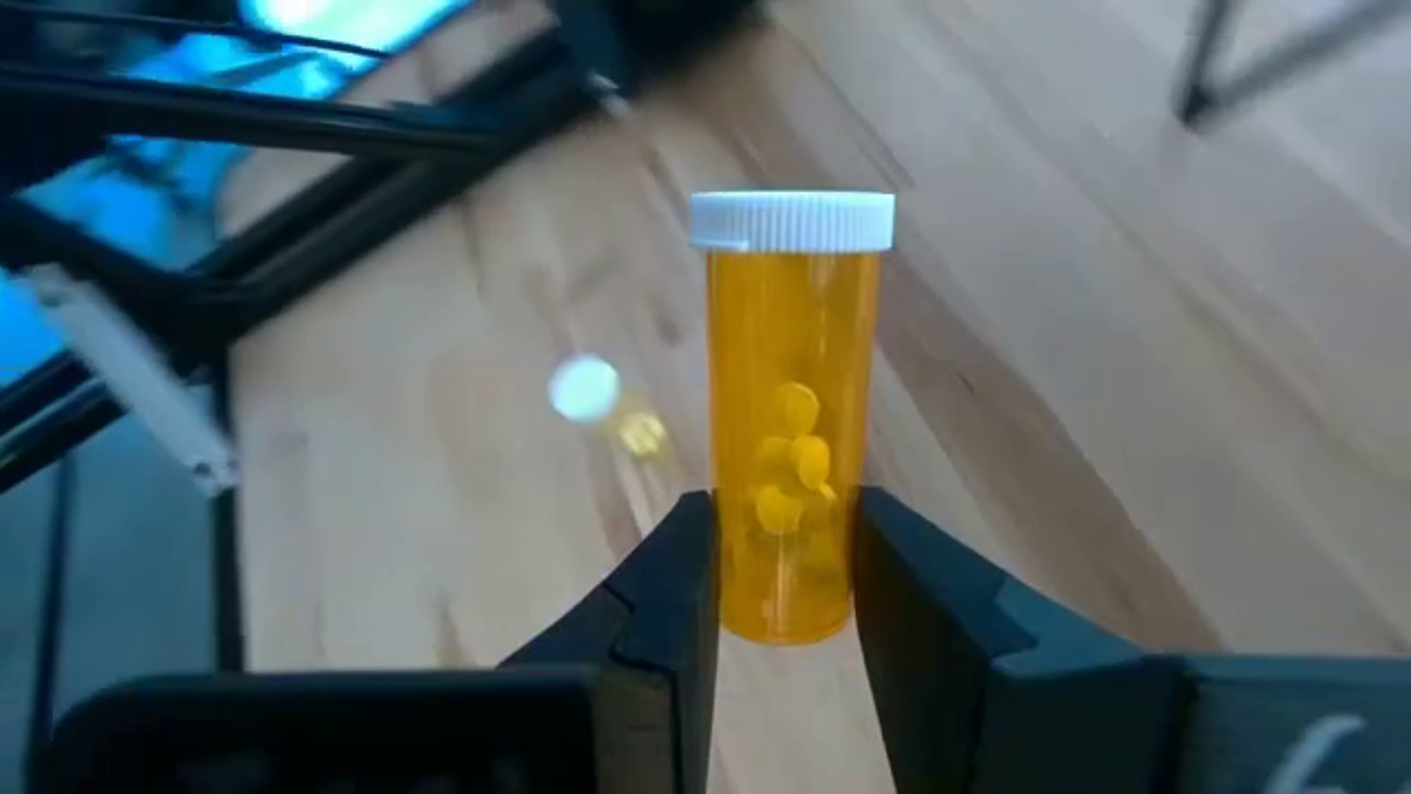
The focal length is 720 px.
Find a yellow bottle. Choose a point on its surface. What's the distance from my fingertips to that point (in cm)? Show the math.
Where the fingertips would meet: pixel (789, 519), depth ≈ 10.9 cm
Yellow bottle: pixel (796, 243), depth ≈ 8.6 cm
Forward = object depth - fingertip depth = 8.6 - 10.9 = -2.3 cm
Right of the fingertips ≈ -0.1 cm
Down from the fingertips ≈ -3.7 cm
Straight-line distance = √(forward² + right² + down²) = √((-2.3)² + (-0.1)² + (-3.7)²) = 4.4 cm
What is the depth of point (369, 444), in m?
0.396
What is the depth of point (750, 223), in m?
0.086
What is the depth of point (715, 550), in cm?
9.1
